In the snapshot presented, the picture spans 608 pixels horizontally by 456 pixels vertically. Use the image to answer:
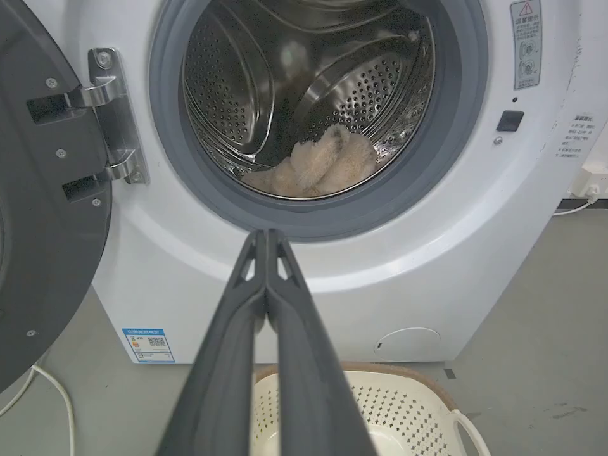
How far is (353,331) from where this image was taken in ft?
1.714

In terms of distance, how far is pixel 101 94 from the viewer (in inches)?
10.09

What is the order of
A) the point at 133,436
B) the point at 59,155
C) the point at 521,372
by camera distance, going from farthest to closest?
the point at 521,372 → the point at 133,436 → the point at 59,155

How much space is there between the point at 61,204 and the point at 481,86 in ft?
1.365

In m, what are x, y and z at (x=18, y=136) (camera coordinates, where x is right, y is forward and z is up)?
(-0.222, 0.213, 0.071)

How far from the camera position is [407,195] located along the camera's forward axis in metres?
0.387

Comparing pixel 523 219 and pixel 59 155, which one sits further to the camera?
pixel 523 219

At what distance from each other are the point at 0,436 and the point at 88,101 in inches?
23.61

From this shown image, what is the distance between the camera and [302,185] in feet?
1.607

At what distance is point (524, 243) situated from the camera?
42.6cm

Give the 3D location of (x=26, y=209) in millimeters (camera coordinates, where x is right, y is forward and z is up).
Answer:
(-238, 239, 15)

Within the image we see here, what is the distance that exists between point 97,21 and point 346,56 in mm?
508

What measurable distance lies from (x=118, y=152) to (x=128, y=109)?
0.048 m

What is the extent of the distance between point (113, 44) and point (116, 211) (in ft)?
0.584

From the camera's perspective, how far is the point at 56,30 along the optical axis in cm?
22.9

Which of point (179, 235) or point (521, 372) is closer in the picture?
point (179, 235)

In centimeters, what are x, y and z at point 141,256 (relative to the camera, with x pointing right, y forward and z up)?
(-21.5, 38.9, -3.9)

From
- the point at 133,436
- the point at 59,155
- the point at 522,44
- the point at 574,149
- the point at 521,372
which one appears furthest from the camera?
the point at 521,372

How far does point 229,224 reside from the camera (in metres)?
0.397

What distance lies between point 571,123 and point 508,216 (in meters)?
0.117

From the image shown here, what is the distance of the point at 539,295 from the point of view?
0.796 metres

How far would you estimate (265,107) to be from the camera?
68.1 cm

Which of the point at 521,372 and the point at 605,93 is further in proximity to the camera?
the point at 521,372
